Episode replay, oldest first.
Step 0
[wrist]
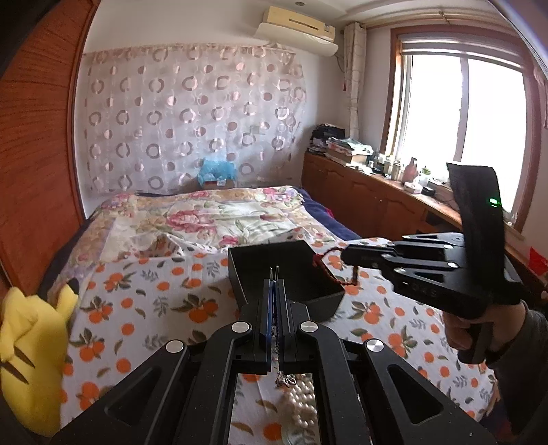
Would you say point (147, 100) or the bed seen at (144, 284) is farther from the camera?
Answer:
Of the two, point (147, 100) and the bed seen at (144, 284), the farther is point (147, 100).
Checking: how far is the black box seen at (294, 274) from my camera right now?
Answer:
The depth of the black box seen at (294, 274) is 348 millimeters.
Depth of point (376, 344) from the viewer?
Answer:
Judging by eye, point (376, 344) is 63 millimeters from the camera.
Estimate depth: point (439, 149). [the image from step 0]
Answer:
The camera sees point (439, 149) at a depth of 1296 millimeters.
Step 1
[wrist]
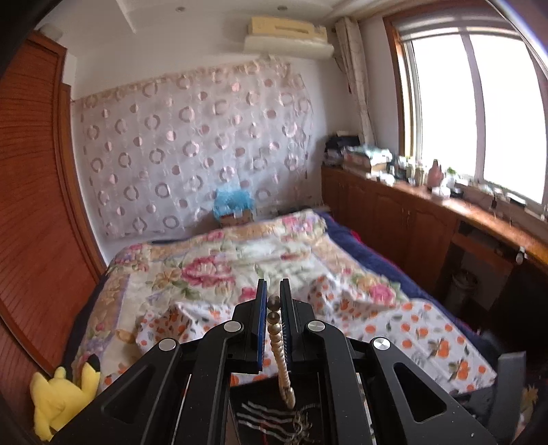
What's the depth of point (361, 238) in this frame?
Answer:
The estimated depth of point (361, 238) from the camera is 1801 millimeters.
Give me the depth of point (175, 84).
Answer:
The camera is separated from point (175, 84) by 1363 millimeters.
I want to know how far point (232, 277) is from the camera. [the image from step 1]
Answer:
Point (232, 277) appears at a camera distance of 961 millimeters.
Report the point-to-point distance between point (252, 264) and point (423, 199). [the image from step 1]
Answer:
The direct distance between point (252, 264) and point (423, 199) works out to 1126 millimeters.
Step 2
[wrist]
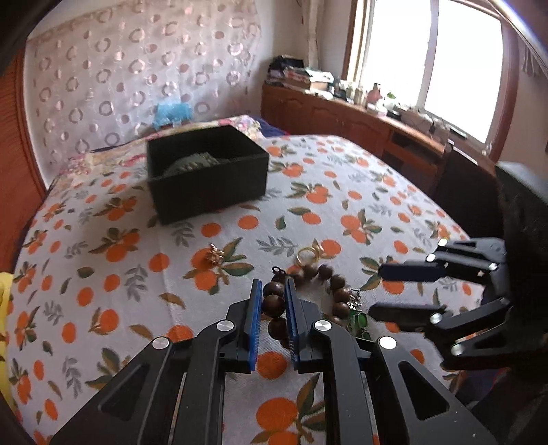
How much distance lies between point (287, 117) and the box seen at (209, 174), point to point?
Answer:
The estimated distance from the box seen at (209, 174) to point (287, 117) is 1939 millimeters.
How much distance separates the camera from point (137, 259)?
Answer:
The z-distance from the camera to point (137, 259) is 169 millimeters.
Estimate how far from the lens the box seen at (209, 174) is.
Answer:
The depth of the box seen at (209, 174) is 191 millimeters.
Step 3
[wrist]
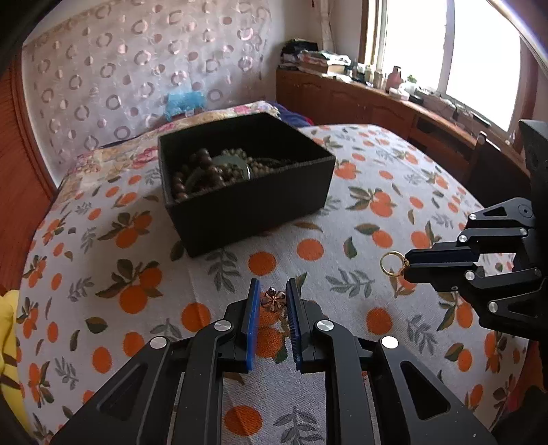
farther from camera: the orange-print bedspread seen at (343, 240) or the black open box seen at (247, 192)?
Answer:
Ranking the orange-print bedspread seen at (343, 240) and the black open box seen at (247, 192) by depth, the farther comes out as the orange-print bedspread.
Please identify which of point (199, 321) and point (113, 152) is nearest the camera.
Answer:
Between point (199, 321) and point (113, 152), the one more in the foreground is point (199, 321).
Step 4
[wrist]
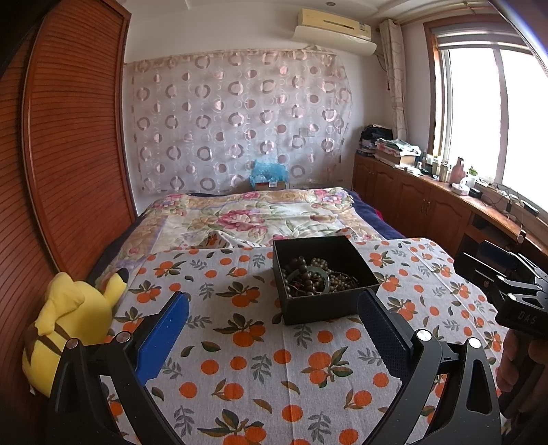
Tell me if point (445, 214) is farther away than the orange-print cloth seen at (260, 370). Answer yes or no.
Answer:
yes
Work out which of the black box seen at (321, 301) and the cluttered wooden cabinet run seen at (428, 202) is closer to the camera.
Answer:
Between the black box seen at (321, 301) and the cluttered wooden cabinet run seen at (428, 202), the one that comes first in depth is the black box.
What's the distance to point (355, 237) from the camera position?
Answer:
The image puts point (355, 237) at a depth of 774 millimeters.
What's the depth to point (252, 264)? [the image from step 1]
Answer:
The distance between the lens and point (252, 264) is 1046 millimeters.
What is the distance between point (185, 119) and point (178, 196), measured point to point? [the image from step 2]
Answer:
Measured in 3D, the distance from point (185, 119) to point (178, 196) is 1905 millimeters.
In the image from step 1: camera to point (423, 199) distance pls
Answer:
From where the picture was taken, point (423, 199) is about 1089 millimeters away.
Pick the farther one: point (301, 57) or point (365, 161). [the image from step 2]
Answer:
Out of point (301, 57) and point (365, 161), the one further from the camera is point (301, 57).
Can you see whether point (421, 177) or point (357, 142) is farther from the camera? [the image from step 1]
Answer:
Checking point (421, 177) against point (357, 142), the farther from the camera turns out to be point (357, 142).
